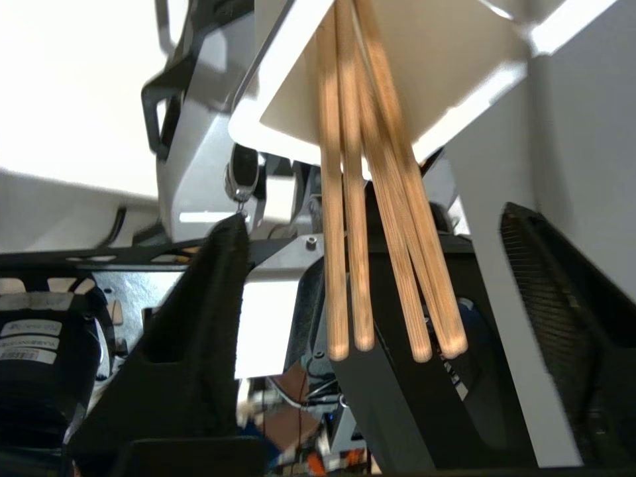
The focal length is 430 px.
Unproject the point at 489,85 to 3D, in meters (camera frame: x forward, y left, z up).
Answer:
(0.143, -0.058, 0.052)

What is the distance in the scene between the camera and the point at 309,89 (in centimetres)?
15.7

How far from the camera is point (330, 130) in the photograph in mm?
151

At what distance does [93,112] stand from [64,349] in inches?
27.52

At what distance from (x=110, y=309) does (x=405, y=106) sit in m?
0.31

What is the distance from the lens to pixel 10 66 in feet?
2.54

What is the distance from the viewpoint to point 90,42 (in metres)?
0.78

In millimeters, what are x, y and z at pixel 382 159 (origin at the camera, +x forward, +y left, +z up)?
(157, -24, 29)

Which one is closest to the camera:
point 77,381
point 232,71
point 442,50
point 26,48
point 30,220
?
point 442,50

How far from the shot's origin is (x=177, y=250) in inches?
14.87

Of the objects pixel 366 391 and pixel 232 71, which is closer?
pixel 366 391

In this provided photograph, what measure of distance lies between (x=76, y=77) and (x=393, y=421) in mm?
838

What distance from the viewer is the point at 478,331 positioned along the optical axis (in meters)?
0.37

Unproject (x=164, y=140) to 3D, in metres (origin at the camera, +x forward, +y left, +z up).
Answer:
(0.647, 0.225, 0.144)

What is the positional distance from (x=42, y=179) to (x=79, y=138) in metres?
0.15

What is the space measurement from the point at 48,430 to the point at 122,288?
11.1cm

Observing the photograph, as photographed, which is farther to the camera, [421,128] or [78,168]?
[78,168]

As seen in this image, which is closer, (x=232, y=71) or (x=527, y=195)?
(x=527, y=195)

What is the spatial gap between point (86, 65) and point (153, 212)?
42.0 centimetres

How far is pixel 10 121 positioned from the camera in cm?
84.9

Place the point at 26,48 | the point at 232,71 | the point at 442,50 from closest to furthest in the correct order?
the point at 442,50, the point at 232,71, the point at 26,48

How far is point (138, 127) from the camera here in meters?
0.94

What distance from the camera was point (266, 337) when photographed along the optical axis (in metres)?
0.41
